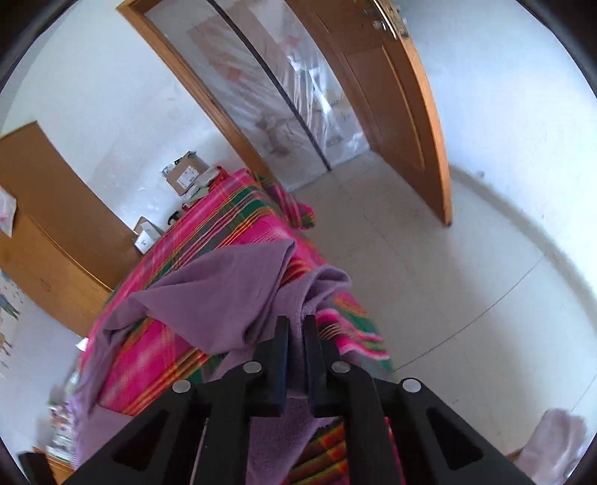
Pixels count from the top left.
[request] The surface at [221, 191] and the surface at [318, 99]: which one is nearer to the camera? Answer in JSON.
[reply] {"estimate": "surface at [221, 191]"}
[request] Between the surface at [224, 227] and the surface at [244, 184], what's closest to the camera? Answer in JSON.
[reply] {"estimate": "surface at [224, 227]"}
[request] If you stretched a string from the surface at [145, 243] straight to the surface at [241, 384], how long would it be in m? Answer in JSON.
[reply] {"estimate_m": 1.613}
